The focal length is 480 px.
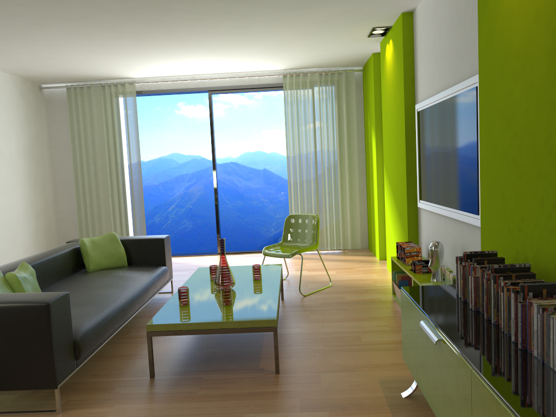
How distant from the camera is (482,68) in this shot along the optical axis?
2.67 metres

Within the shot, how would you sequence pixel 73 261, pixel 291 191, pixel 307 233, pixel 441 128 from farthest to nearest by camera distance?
pixel 291 191 > pixel 307 233 > pixel 73 261 > pixel 441 128

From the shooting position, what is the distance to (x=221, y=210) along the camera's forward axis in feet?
43.8

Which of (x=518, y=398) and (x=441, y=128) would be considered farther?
(x=441, y=128)

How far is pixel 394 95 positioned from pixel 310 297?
221 centimetres

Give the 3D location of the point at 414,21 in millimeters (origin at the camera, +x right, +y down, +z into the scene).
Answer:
(1249, -1712, 4420)

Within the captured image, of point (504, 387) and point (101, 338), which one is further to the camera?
point (101, 338)

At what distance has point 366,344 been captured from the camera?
3393 mm

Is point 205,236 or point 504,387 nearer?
point 504,387

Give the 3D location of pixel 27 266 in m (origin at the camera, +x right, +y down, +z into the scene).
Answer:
(-1.85, 0.43, 3.56)

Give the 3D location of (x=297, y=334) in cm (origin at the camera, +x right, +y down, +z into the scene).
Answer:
(15, 96, 367)

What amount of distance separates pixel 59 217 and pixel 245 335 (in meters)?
4.75

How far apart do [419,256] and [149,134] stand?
1006 centimetres

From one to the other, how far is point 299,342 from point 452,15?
2575mm

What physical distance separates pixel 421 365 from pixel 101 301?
2324 mm

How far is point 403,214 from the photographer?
188 inches

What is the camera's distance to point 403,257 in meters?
4.22

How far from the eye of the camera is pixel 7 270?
3.53 m

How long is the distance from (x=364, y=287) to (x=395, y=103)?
1907mm

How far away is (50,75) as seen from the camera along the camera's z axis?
21.1 feet

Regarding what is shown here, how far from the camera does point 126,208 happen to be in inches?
278

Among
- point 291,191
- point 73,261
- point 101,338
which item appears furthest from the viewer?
point 291,191

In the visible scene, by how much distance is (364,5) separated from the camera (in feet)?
13.7
